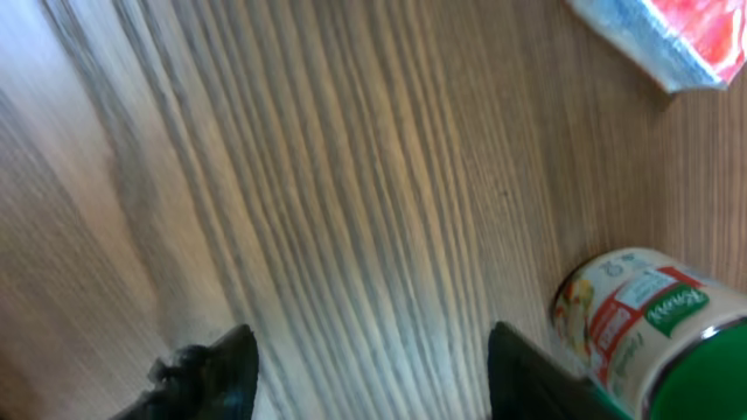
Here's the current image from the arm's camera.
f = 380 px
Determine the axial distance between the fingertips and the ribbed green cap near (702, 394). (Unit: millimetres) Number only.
11
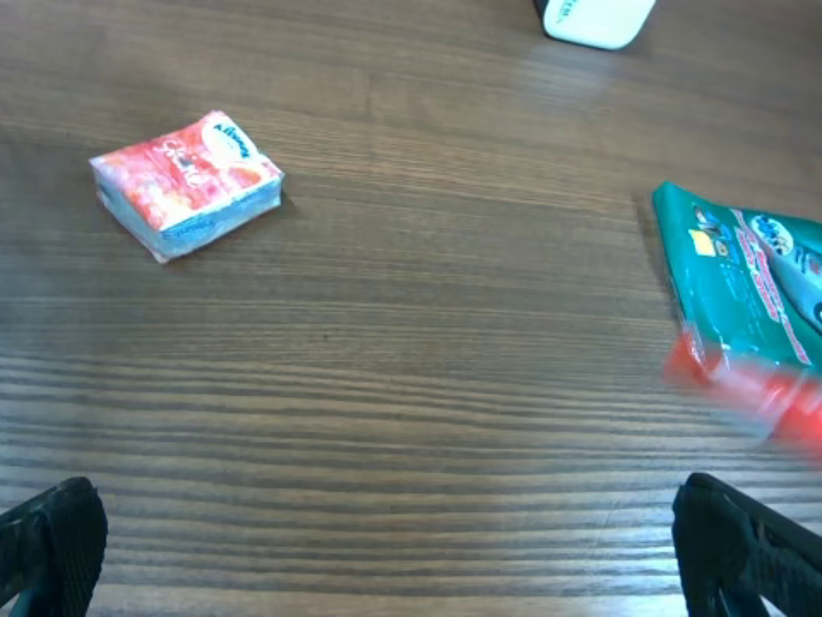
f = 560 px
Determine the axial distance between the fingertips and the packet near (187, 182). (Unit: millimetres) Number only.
180
